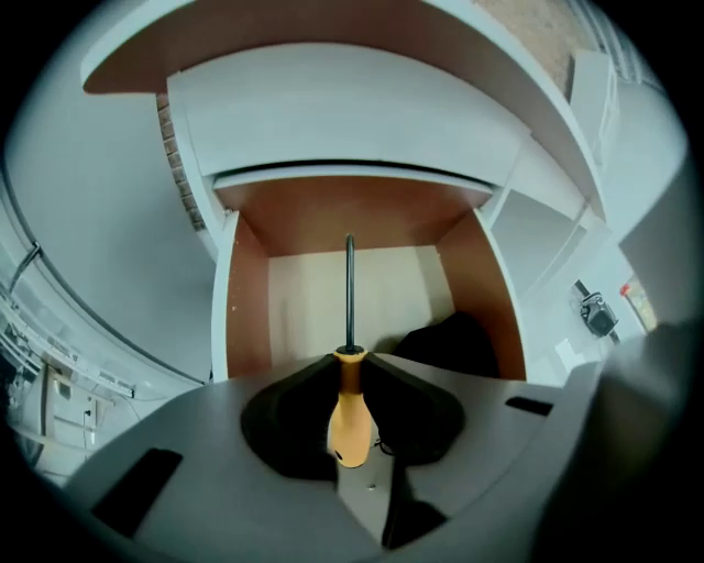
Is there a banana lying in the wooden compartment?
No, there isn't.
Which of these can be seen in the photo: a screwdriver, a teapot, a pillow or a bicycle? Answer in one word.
Screwdriver
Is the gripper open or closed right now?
The gripper is closed around a tool's handle.
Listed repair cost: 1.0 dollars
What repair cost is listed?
1.0 dollars
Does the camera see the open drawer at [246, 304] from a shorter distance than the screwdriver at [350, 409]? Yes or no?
no
